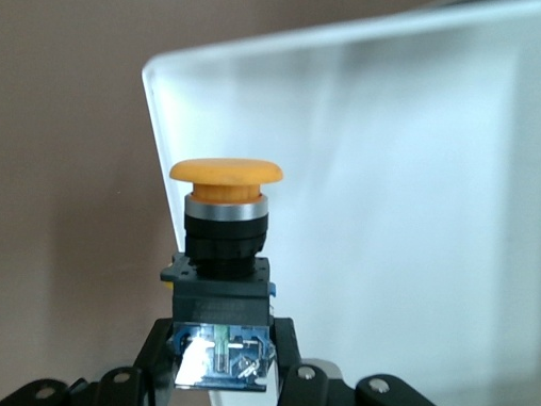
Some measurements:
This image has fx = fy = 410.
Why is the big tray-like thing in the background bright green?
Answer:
It isn't green; it's white with a slight bluish tint.
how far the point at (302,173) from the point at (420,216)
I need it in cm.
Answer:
I get 8.8 centimeters.
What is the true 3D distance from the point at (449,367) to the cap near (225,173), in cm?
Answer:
~28.8 centimeters
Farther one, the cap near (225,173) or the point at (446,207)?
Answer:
Looks like the point at (446,207).
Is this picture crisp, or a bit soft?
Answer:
A bit soft and grainy.
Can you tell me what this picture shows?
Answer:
A mushroom-shaped push button with a black and clear body is held between black gripper fingers, with a large white tray-like object and a brown surface behind it.
